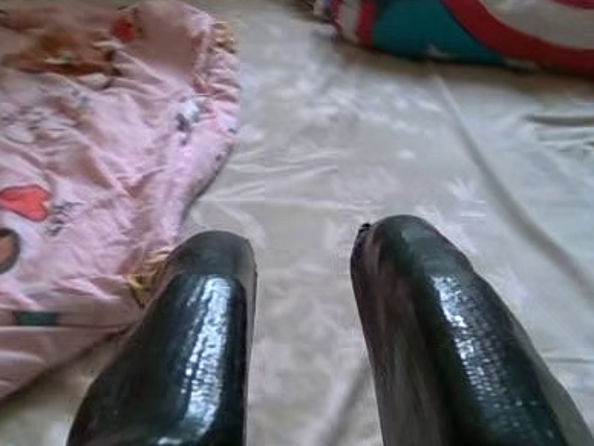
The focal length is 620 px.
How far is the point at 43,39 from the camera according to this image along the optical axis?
40.77 inches

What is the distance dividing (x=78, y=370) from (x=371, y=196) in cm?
39.1

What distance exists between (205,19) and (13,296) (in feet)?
2.046

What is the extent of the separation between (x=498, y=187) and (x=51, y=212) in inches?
20.64

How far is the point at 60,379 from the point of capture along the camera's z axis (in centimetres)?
49.9

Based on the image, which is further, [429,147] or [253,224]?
[429,147]

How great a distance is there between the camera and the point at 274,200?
728mm

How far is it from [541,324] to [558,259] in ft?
0.349

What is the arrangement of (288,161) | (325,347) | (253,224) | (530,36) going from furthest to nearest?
(530,36), (288,161), (253,224), (325,347)

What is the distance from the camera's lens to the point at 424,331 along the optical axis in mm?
68

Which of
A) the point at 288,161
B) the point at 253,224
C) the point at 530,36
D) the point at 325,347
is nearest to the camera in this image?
the point at 325,347

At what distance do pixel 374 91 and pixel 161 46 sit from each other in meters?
0.349

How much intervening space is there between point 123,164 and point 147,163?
0.095 ft

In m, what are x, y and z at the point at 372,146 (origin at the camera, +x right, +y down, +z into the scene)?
(0.100, -0.101, 0.833)

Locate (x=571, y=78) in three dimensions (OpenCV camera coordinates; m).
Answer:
(0.435, -0.227, 0.995)

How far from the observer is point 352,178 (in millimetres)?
772

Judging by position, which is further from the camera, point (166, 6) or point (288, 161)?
point (166, 6)

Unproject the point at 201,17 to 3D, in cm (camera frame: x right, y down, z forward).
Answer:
(-15.3, -32.3, 99.0)

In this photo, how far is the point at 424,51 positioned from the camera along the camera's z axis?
40.96 inches

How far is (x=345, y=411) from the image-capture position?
1.602ft

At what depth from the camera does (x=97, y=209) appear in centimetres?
66.7

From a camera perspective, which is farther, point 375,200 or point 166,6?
point 166,6

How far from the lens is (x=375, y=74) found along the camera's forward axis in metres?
1.011
